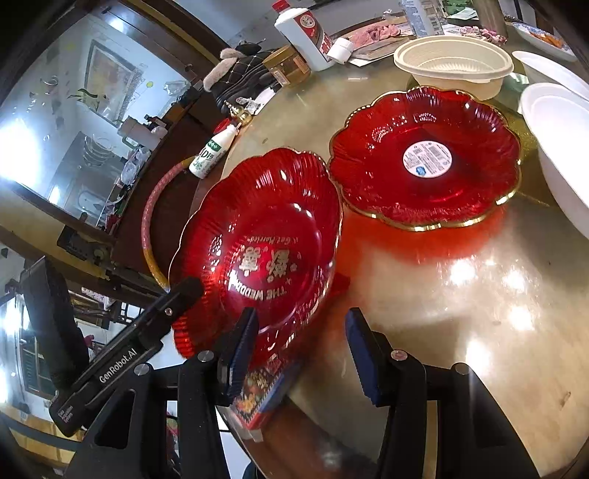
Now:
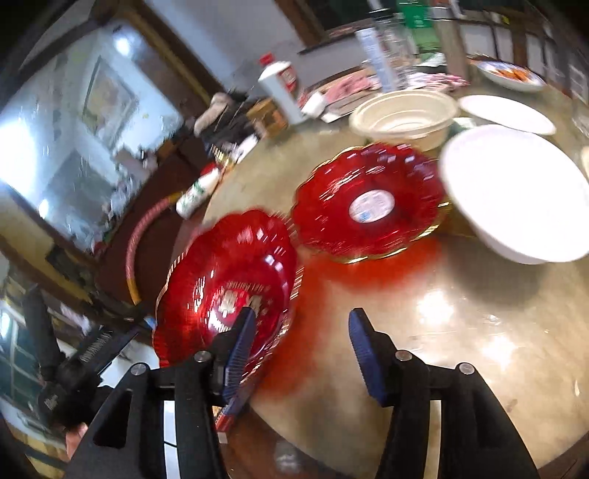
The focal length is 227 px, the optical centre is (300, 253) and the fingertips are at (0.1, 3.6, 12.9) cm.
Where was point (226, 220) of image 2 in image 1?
[244, 165]
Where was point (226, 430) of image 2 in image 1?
[262, 426]
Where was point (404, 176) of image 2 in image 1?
[463, 126]
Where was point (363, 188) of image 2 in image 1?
[414, 137]
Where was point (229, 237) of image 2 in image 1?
[249, 183]
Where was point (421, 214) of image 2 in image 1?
[491, 173]
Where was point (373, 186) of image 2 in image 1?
[425, 136]
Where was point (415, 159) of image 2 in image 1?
[475, 107]
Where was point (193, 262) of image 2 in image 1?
[208, 217]
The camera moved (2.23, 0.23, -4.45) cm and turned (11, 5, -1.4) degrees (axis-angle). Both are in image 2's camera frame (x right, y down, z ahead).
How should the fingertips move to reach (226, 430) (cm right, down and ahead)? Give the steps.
Same point in image 1: (262, 426)
Lens distortion: too large to triangulate
Estimated depth ≈ 17.9 cm
Right of the camera ≈ -8.0 cm
Down from the camera ≈ 19.1 cm
Offset = (right, down, depth) − fingertips = (-8.0, 19.1, 17.9) − (0.1, 3.6, 12.9) = (-8.1, 15.5, 5.0) cm
Is that point where the fingertips would close? no
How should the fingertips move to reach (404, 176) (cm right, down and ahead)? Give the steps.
Same point in image 1: (463, 126)
Lens distortion: too large to triangulate
Estimated depth ≈ 20.6 cm
Right of the camera ≈ 10.7 cm
Down from the camera ≈ -7.9 cm
Offset = (right, down, depth) − fingertips = (10.7, -7.9, 20.6) − (0.1, 3.6, 12.9) = (10.6, -11.5, 7.7) cm
Is that point where the fingertips would close? no
